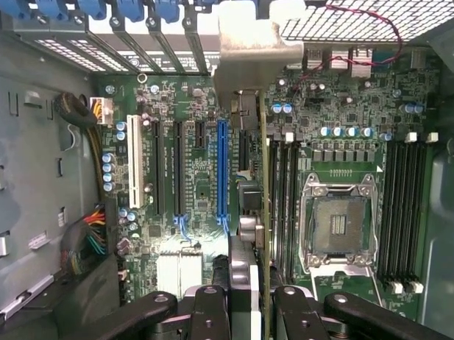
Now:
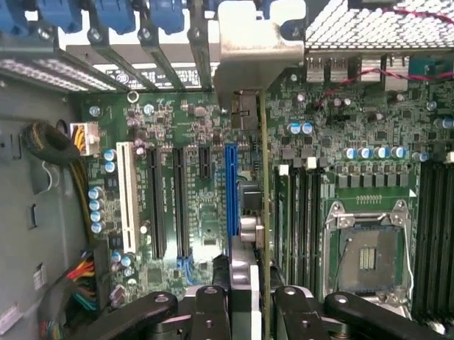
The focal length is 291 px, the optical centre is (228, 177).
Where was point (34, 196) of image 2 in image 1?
[60, 152]
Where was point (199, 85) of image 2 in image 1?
[197, 70]
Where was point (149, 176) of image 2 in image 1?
[153, 145]
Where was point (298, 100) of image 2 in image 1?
[280, 84]
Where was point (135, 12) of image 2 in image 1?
[144, 6]
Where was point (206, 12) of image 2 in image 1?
[196, 6]
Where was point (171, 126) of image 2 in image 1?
[173, 103]
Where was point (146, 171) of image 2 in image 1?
[150, 141]
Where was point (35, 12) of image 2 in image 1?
[73, 5]
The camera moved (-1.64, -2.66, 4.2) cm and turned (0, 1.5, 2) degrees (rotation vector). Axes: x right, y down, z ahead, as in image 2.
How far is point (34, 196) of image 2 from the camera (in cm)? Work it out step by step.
Match in image 1: (60, 152)
Lens distortion: small
With the camera's turn undone = (60, 152) rotated by (0, -1.5, -2) degrees = (49, 158)
Shift in y = 158 - 196 = -38 px
Pixels from centre = 158 - 177 = -19 px
Depth = (focal length * move down - pixels from centre * move ahead) / shift = (291 * (-2.66) - (-19) * 4.2) / (-38) = (-774.06 - (-79.8)) / (-38) = -694.26 / (-38) = 18.3 cm
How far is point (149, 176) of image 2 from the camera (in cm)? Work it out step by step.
Match in image 1: (153, 145)
Lens distortion: small
With the camera's turn undone = (153, 145) rotated by (0, -1.5, -2) degrees = (144, 148)
Shift in y = 148 - 176 = -28 px
Pixels from centre = 148 - 177 = -29 px
Depth = (focal length * move down - pixels from centre * move ahead) / shift = (291 * (-2.66) - (-29) * 4.2) / (-28) = (-774.06 - (-121.8)) / (-28) = -652.26 / (-28) = 23.3 cm
